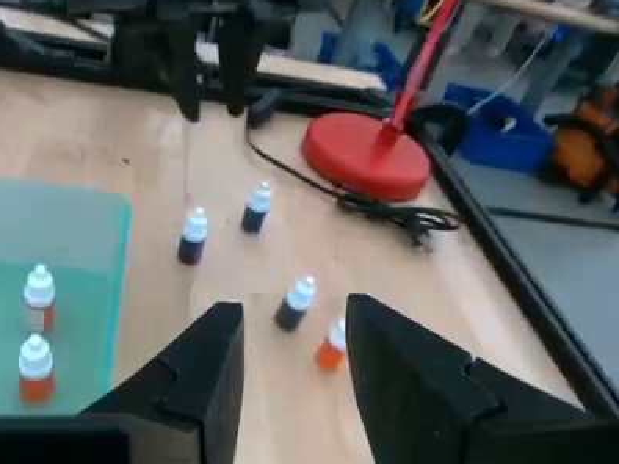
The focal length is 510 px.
<question>Along the gripper's pointing direction, how far is the fingertip plane from the small orange bottle at (329,356)? Report lengths in m.</question>
<answer>0.198 m</answer>
<question>Along the gripper's pointing direction, how far is the fingertip plane from the white cap at (33,356)? Report lengths in m.</question>
<answer>0.128 m</answer>
<question>to point at the small orange bottle at (329,356) how must the gripper move in left right and up down
Report lengths in m.</question>
<answer>Right by 0.046 m; down by 0.149 m</answer>
<question>How far to the left or right of where the gripper is pointing is the white cap at (33,356)? Report lengths in m.</question>
<answer>Left by 0.123 m</answer>
